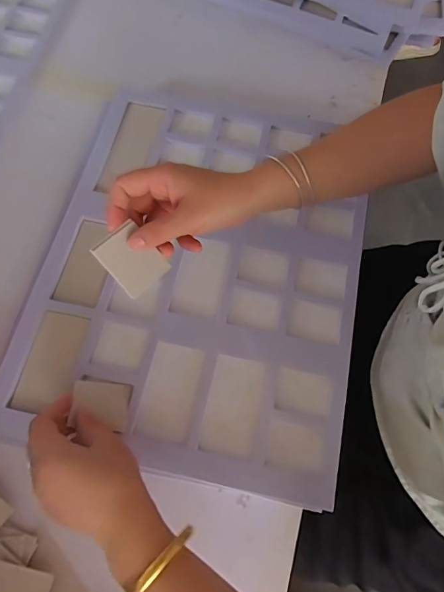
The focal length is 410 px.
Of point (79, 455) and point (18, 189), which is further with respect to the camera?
point (18, 189)

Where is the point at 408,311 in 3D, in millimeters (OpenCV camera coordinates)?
(197, 14, 430)

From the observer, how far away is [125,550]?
1.093 ft

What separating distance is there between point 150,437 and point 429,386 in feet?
0.875

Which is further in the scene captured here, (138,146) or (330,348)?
(138,146)

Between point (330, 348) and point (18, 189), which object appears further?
point (18, 189)

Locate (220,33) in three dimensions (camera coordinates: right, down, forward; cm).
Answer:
(-0.2, -40.5, 58.6)

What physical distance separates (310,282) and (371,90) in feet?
1.057

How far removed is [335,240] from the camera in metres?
0.460

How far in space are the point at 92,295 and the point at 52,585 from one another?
0.268 metres

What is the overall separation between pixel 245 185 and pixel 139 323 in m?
0.204

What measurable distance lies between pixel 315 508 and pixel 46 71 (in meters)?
0.656

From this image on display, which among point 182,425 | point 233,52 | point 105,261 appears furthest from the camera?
point 233,52

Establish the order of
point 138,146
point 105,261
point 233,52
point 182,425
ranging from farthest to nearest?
point 233,52 → point 138,146 → point 182,425 → point 105,261

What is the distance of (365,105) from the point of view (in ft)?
1.814

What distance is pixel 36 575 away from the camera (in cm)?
43.9

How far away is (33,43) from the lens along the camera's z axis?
60.3 centimetres

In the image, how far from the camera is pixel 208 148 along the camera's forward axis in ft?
1.675

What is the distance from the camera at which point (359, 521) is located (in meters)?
0.472

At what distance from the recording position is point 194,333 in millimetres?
458

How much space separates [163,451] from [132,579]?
4.51 inches

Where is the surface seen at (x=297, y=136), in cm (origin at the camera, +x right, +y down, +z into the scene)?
(9.9, -21.0, 51.1)

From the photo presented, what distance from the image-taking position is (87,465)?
0.365 meters
